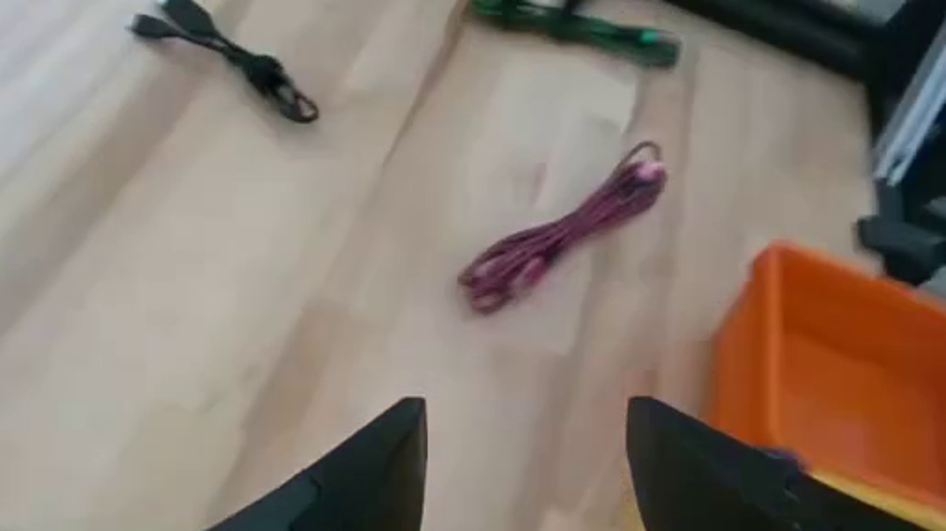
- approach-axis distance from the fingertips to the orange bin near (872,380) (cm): 21.1
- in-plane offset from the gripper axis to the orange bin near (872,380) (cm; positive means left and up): [-21.4, -9.0]
